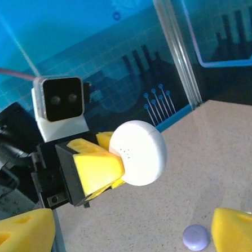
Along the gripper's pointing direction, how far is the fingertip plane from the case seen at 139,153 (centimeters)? 6.5 centimeters
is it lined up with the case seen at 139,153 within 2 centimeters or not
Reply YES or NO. YES
